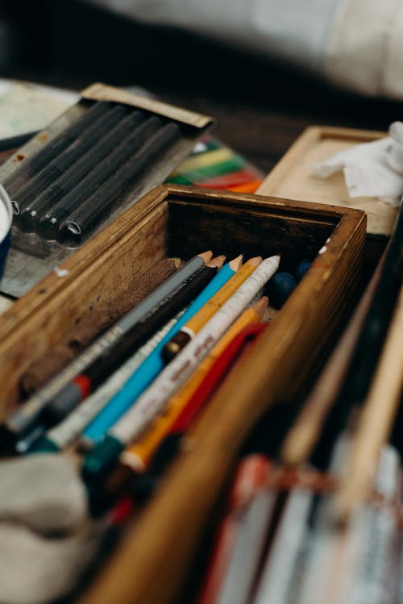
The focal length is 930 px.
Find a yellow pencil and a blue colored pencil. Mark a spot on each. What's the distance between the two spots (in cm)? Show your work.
Yellow pencil: at (185, 393), depth ≈ 39.5 cm
Blue colored pencil: at (150, 364), depth ≈ 41.2 cm
Gap in the image plane ≈ 1.9 cm
Depth gap = 41.2 - 39.5 = 1.7 cm
Distance = sqrt(gap in the image plane^2 + depth gap^2) = sqrt(1.9^2 + 1.7^2) = 2.5 cm
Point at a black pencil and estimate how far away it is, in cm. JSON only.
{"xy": [135, 338], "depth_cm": 42.2}
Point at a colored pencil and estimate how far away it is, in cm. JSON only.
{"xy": [175, 375], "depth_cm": 40.3}
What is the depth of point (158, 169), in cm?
57.0
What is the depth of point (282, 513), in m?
0.330
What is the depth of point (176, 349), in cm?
41.7
